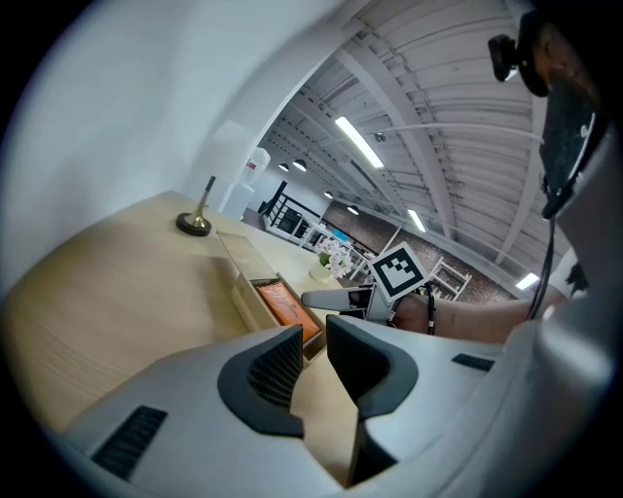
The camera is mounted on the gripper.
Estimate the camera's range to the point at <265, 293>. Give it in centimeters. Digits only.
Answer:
28.8
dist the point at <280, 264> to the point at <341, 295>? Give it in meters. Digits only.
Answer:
0.456
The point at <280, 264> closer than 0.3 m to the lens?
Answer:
Nope.
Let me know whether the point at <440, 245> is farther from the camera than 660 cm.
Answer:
Nope.
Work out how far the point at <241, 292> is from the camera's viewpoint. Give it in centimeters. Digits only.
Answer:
28.5
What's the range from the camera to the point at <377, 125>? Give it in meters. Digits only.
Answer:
2.059
